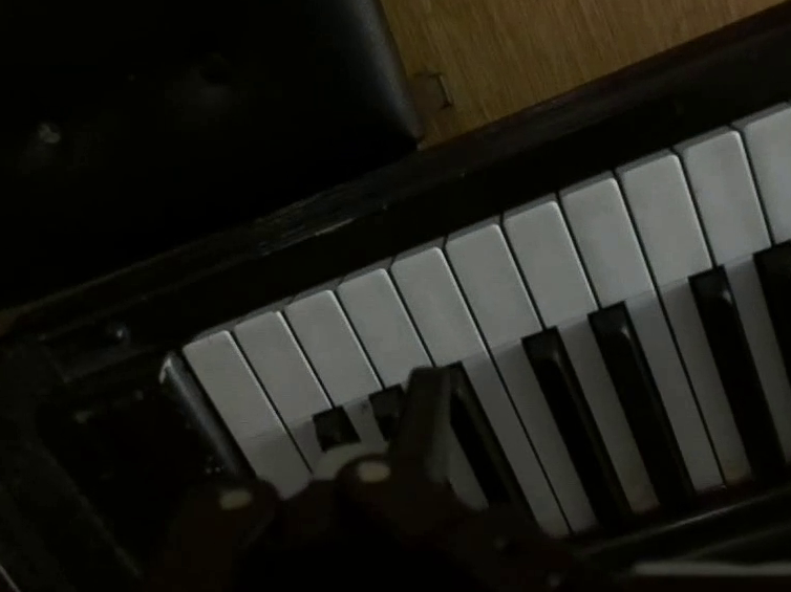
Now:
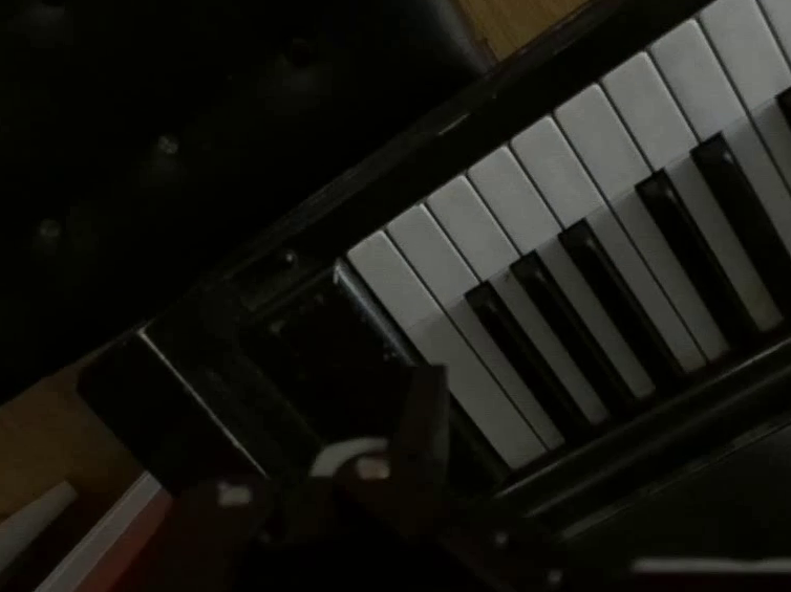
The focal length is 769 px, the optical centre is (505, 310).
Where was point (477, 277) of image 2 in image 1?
[330, 400]
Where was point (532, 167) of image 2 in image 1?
[410, 295]
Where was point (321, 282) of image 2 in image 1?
[145, 376]
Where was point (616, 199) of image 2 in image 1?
[498, 349]
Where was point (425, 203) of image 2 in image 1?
[282, 311]
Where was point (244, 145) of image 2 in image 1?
[136, 152]
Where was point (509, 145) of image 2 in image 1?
[388, 267]
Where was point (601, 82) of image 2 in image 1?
[503, 222]
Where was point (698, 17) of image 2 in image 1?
[620, 177]
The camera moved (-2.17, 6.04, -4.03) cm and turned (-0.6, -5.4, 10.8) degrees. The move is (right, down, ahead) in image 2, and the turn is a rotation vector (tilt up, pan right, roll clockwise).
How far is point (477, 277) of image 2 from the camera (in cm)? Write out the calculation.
Same point in image 1: (330, 400)
Lens distortion: small
Without the rotation = (330, 400) rotated by (0.6, 5.4, -10.8) degrees = (423, 414)
Disparity in y = 414 − 277 = 137 px
Pixels from centre = 414 − 310 = 104 px
Depth = (focal length × move down − pixels from centre × move ahead) ÷ disparity = (769 × 6.04 − 104 × (-4.03)) ÷ 137 = (4644.76 − (-419.12)) ÷ 137 = 5063.88 ÷ 137 = 37.0 cm
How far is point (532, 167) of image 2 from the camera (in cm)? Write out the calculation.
Same point in image 1: (410, 295)
Lens distortion: small
Without the rotation = (410, 295) rotated by (0.6, 5.4, -10.8) degrees = (481, 298)
Disparity in y = 298 − 167 = 131 px
Pixels from centre = 298 − 310 = -12 px
Depth = (focal length × move down − pixels from centre × move ahead) ÷ disparity = (769 × 6.04 − (-12) × (-4.03)) ÷ 131 = (4644.76 − 48.36) ÷ 131 = 4596.4 ÷ 131 = 35.1 cm
